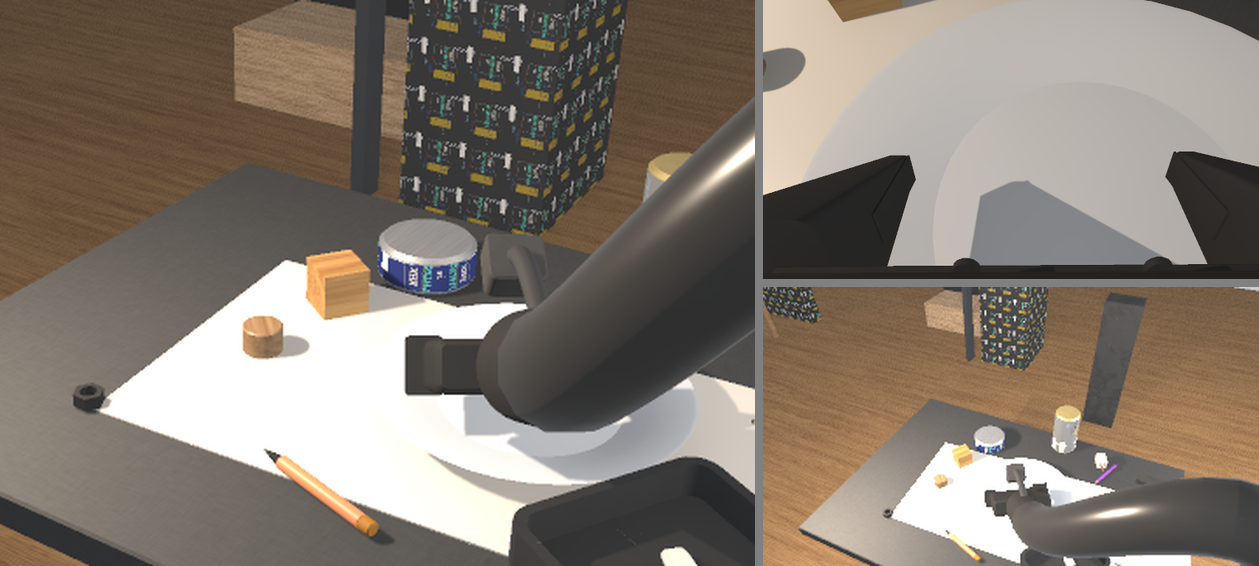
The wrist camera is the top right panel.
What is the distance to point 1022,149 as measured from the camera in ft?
0.418

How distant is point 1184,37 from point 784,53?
9.05 inches

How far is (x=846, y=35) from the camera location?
0.173 m

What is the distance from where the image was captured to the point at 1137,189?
116mm

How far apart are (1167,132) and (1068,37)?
7.0 centimetres

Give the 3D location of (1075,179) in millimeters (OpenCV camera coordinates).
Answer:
(29, 18, 120)

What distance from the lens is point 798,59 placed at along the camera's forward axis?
16.5 cm

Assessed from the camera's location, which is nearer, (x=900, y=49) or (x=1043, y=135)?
(x=1043, y=135)

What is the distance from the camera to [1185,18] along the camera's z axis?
0.143 metres

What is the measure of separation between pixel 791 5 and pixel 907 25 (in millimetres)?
88

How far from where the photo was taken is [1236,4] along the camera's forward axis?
17.5 cm

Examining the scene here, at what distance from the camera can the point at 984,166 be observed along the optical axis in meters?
0.124

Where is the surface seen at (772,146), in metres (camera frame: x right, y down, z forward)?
(-0.120, 0.003, 0.138)

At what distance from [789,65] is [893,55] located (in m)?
0.061

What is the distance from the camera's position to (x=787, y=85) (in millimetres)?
156

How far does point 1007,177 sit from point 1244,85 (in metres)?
0.121

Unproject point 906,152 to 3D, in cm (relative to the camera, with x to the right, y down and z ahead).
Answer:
(-4.7, 0.6, 12.2)

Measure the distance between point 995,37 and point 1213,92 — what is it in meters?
0.112

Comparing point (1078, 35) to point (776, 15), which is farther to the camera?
point (776, 15)

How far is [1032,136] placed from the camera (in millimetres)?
130
